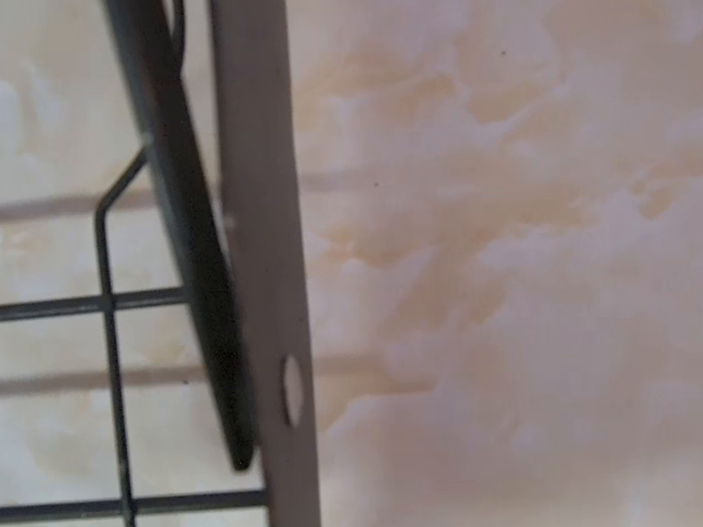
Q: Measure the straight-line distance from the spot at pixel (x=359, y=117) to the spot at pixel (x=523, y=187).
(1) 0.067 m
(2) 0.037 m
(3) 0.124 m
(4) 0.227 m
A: 2
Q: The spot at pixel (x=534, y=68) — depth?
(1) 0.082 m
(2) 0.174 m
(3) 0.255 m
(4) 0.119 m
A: 4
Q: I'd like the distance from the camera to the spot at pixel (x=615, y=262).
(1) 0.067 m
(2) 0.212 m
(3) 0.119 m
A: 3
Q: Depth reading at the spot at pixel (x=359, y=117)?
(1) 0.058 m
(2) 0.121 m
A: 2
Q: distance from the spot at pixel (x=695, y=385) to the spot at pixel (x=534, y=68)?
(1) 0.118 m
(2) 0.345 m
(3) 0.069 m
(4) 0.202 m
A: 3
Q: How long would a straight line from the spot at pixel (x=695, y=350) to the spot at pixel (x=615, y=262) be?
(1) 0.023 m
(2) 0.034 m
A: 1
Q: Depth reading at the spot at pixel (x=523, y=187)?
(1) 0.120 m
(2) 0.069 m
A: 1
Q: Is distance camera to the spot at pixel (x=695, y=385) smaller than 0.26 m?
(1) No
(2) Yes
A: 2
